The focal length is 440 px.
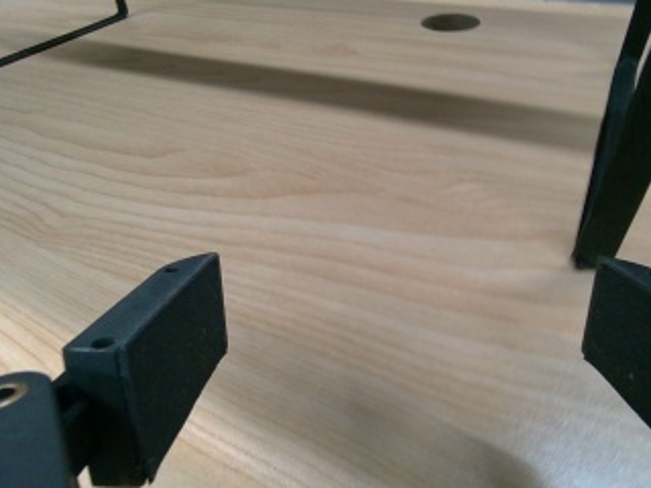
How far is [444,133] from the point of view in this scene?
23.5 cm

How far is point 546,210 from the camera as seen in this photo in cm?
18.3

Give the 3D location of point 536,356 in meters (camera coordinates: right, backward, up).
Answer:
(0.068, -0.136, -0.036)

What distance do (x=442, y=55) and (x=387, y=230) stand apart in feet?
0.607

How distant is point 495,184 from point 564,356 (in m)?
0.092

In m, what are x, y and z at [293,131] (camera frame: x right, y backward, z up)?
(-0.017, -0.253, 0.064)

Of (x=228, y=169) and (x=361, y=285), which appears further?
(x=228, y=169)

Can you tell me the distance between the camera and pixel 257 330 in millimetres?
157

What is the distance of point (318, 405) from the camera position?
0.135 m

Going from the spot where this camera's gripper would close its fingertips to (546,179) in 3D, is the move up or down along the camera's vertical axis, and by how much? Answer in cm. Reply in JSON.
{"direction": "up", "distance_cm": 3.6}

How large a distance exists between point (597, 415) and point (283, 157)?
179 millimetres

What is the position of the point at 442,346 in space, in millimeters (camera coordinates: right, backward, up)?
(39, -144, -34)

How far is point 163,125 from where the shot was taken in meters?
0.272

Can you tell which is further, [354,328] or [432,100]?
[432,100]

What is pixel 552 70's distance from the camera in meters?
0.274

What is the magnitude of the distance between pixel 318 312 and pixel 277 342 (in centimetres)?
1.8

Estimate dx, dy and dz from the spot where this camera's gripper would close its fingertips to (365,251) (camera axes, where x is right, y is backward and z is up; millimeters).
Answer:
(-3, -69, 4)

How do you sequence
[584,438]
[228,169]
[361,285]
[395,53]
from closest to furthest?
[584,438] < [361,285] < [228,169] < [395,53]

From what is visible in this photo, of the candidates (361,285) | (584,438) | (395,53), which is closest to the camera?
(584,438)

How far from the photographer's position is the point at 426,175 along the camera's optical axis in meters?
0.210

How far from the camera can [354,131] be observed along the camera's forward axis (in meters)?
0.246

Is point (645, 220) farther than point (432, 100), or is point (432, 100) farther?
point (432, 100)

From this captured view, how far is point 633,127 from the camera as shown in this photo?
0.383 ft

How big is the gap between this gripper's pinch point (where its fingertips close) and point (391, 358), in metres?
0.045

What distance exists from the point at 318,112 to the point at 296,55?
0.093 m

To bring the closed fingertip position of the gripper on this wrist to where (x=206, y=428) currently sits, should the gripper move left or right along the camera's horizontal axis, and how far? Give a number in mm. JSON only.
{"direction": "left", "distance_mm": 54}

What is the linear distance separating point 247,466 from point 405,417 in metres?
0.047
